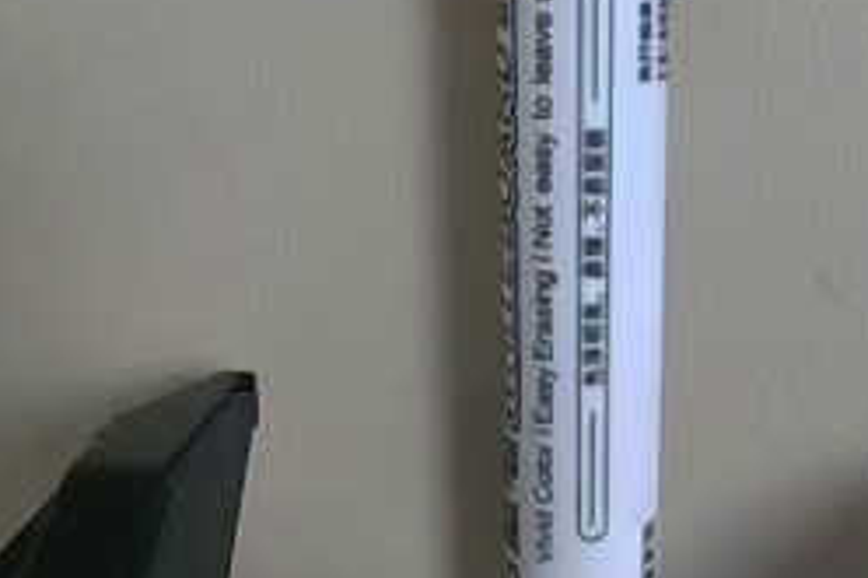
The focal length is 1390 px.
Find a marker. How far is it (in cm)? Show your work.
Location: (582, 229)
Opposite edges: (505, 250), (663, 250)
Apparent size = 663 - 505 = 158 px
Physical size ≈ 1.4 cm
Distance from the camera = focal length × physical size / apparent size = 1390 × 1.4 / 158 = 12.3 cm
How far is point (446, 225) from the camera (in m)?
0.134
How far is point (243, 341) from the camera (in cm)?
14.0
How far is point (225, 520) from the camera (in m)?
0.121
